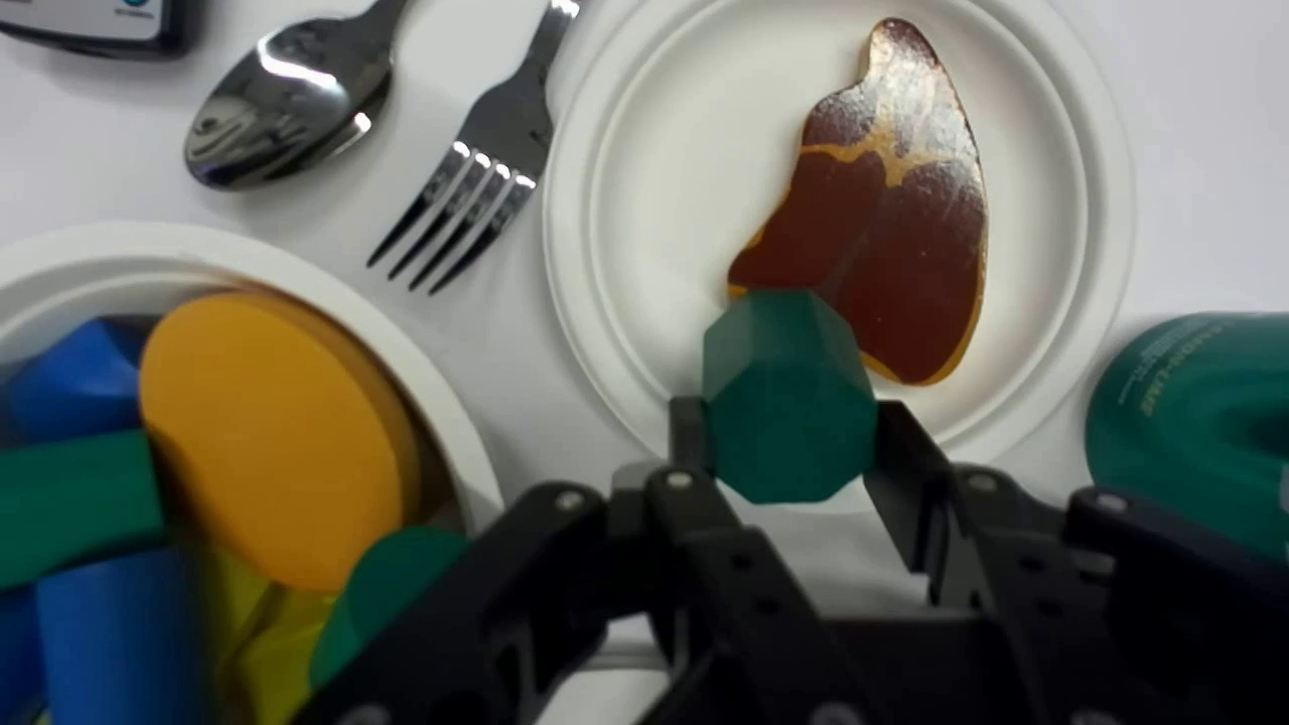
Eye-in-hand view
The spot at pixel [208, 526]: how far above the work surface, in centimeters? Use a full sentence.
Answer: The spot at pixel [208, 526] is 3.7cm above the work surface.
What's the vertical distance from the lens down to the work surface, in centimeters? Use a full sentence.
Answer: The lens's height over the work surface is 20.6cm.
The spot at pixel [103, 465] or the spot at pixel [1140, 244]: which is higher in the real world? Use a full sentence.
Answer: Of the spot at pixel [103, 465] and the spot at pixel [1140, 244], the spot at pixel [103, 465] is higher.
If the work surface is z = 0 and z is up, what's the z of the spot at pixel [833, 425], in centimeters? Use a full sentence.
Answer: The spot at pixel [833, 425] is 5.1cm above the work surface.
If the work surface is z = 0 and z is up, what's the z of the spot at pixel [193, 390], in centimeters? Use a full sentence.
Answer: Measured up from the work surface, the spot at pixel [193, 390] is at 5.1cm.
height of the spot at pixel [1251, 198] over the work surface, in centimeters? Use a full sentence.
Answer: The spot at pixel [1251, 198] is 0.0cm above the work surface.
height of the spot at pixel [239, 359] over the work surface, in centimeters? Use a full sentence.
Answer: Relative to the work surface, the height of the spot at pixel [239, 359] is 5.7cm.
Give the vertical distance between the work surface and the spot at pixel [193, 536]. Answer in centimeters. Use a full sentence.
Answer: Measured up from the work surface, the spot at pixel [193, 536] is at 3.6cm.
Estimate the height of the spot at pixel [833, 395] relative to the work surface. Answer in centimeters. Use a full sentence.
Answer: Relative to the work surface, the height of the spot at pixel [833, 395] is 5.2cm.
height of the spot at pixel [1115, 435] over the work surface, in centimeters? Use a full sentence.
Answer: Relative to the work surface, the height of the spot at pixel [1115, 435] is 1.7cm.
